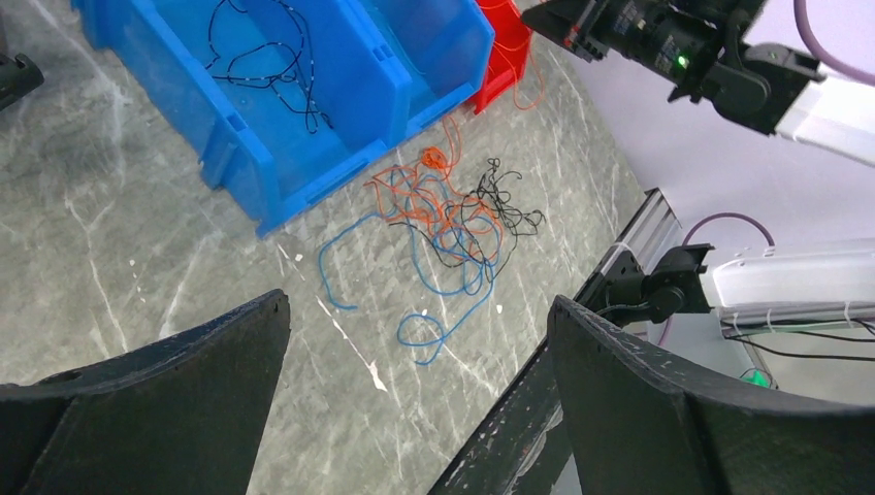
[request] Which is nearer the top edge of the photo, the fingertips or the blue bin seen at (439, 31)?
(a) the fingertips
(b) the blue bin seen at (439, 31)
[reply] (b) the blue bin seen at (439, 31)
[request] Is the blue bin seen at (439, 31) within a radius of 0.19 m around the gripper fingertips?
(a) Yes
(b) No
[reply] (b) No
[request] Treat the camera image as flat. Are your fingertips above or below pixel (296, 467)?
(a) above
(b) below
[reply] (a) above
